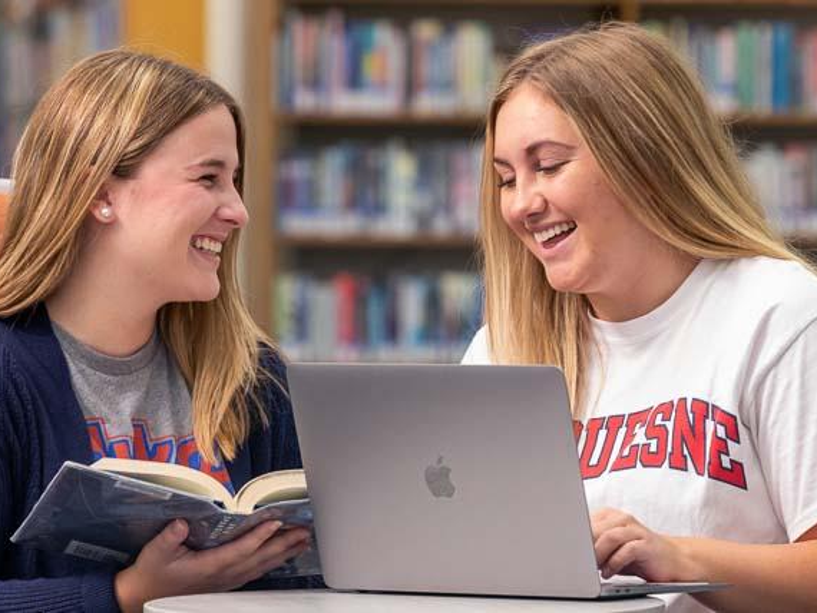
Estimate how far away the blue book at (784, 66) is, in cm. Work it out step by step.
Edge pixels: (782, 22), (783, 109)
Real span ≈ 20.1 cm
Apparent span = sqrt((783 - 782)^2 + (109 - 22)^2) = 87 px
Focal length ≈ 2870 px
Depth = focal length * real span / apparent span = 2870 * 20.1 / 87 = 663.1 cm
